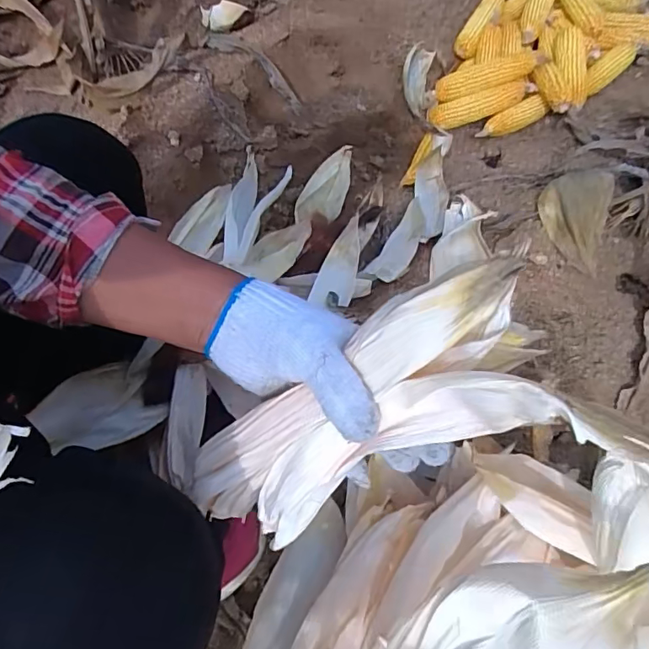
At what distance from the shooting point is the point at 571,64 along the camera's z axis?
94.6 centimetres

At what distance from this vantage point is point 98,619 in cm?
25.8

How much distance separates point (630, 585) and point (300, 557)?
346mm

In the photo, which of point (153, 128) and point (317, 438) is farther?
point (153, 128)

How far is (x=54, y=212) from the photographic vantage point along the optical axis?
1.015 ft

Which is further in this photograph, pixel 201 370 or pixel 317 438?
pixel 201 370

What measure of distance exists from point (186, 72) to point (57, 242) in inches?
28.26

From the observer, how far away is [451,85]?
97.1cm

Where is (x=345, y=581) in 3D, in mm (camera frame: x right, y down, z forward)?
(19, 237, 483)

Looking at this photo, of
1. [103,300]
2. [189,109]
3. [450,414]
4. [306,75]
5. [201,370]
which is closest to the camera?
[450,414]

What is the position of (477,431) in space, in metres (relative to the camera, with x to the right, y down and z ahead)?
(0.081, 0.056, 0.272)

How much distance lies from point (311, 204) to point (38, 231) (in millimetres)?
611

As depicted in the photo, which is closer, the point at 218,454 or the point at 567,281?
the point at 218,454

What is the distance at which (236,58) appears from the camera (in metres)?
0.87

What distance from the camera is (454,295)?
260 millimetres

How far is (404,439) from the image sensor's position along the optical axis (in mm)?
288

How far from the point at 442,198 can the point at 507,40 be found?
38.5cm

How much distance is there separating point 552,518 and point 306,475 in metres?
0.28

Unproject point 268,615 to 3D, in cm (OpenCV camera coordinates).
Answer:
(-5.7, 29.2, 52.3)

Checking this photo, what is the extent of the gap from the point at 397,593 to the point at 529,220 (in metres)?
0.55

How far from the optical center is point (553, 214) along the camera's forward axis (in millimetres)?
747

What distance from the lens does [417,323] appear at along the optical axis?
268mm

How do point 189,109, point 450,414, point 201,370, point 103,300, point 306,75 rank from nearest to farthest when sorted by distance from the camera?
point 450,414 → point 103,300 → point 201,370 → point 189,109 → point 306,75
